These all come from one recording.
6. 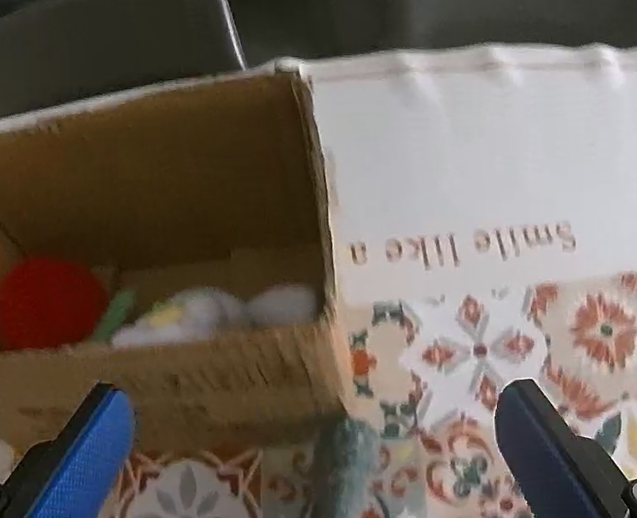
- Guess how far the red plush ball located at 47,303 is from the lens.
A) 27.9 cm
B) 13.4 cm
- A
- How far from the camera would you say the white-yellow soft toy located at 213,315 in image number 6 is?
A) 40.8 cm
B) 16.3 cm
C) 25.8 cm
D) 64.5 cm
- C
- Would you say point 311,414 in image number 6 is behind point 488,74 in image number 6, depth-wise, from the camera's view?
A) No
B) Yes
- A
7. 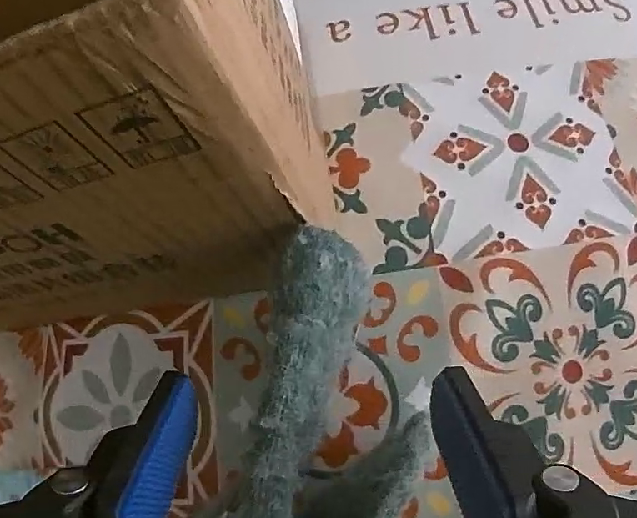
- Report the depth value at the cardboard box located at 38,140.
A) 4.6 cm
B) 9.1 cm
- B
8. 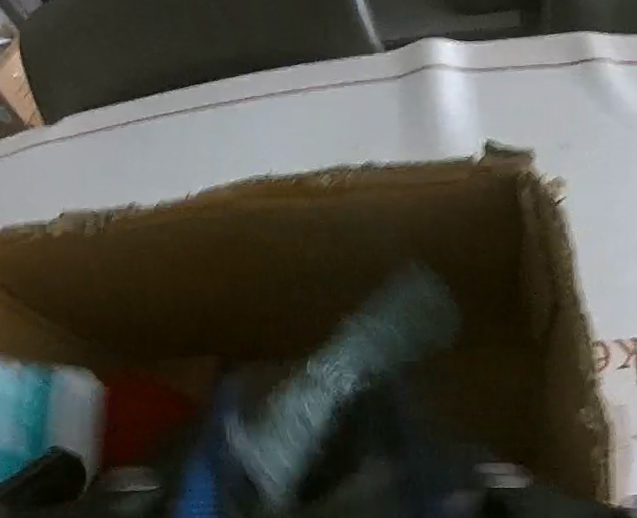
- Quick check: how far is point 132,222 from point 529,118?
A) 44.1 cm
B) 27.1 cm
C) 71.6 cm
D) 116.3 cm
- B
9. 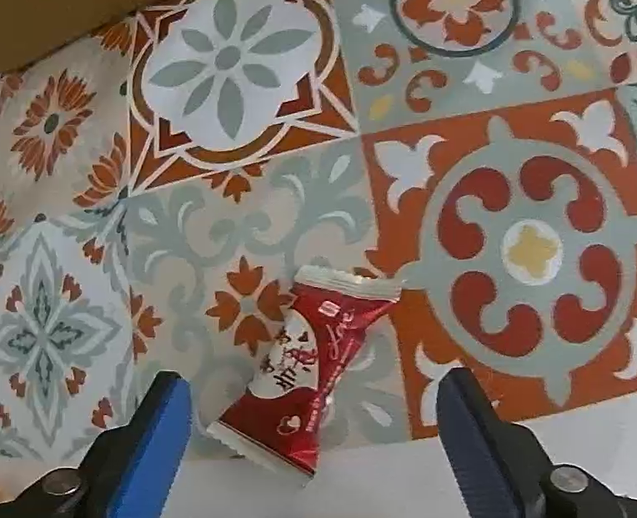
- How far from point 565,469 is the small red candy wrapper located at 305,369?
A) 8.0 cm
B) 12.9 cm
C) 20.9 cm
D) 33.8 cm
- A
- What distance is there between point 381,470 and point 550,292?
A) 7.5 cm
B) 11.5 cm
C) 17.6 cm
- A
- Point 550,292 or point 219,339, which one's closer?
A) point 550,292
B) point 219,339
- A
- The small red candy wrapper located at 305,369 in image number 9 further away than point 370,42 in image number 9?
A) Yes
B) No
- B
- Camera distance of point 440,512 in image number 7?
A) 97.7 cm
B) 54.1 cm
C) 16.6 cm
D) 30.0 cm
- C
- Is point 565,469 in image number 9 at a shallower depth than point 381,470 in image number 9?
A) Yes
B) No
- A
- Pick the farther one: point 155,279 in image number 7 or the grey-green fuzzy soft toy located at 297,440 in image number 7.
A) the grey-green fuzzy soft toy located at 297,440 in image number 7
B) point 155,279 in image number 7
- B
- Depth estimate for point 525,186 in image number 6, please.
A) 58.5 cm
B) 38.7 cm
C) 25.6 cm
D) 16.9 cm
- B
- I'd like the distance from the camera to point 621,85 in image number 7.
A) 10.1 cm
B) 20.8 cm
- B
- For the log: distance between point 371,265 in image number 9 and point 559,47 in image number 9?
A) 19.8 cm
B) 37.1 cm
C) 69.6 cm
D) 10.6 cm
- D
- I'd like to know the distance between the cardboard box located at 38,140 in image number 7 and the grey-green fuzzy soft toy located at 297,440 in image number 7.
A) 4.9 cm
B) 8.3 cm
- B
